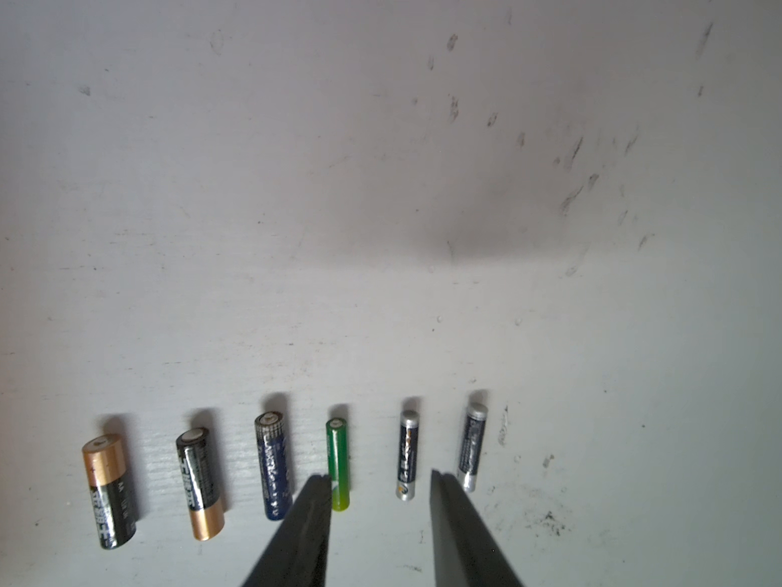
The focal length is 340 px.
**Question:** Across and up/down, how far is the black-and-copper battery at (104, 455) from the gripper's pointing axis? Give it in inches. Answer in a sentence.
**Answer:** In gripper coordinates, pointing the fingers straight at the black-and-copper battery at (104, 455) calls for a shift of 4.8 inches left and 1.5 inches down.

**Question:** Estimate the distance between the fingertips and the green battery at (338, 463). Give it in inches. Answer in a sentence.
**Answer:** The Euclidean distance from the gripper fingertips to the green battery at (338, 463) is 3.0 inches.

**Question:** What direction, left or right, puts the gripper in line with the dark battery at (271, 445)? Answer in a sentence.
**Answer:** Relative to my fingers, the dark battery at (271, 445) is on my left.

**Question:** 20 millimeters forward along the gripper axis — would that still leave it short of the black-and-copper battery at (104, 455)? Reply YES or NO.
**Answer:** YES

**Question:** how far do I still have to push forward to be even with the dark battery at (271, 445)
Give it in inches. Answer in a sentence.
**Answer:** For the fingertips to be even with the dark battery at (271, 445), the arm must advance 1.9 inches.

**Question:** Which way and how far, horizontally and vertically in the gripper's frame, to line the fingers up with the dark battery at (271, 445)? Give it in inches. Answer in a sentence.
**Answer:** Aligning the claw with the dark battery at (271, 445) in the end effector's frame takes 1.9 inches left and 1.5 inches down.

